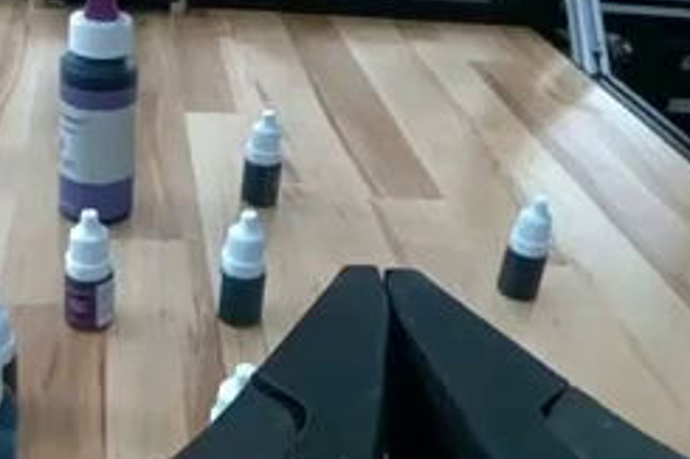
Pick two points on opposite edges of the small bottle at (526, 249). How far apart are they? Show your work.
Actual span ≈ 4.9 cm
Edges: (514, 300), (540, 196)
Apparent span = √((540 - 514)² + (300 - 196)²) = 107 px
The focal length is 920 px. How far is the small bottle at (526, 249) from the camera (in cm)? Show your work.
Distance from the camera = focal length × actual span / apparent span = 920 × 4.9 / 107 = 42.1 cm
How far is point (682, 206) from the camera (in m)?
0.520
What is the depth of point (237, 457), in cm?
6.2
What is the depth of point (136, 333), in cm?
36.1
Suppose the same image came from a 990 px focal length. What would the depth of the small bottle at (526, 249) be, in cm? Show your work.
Distance from the camera = focal length × actual span / apparent span = 990 × 4.9 / 107 = 45.3 cm
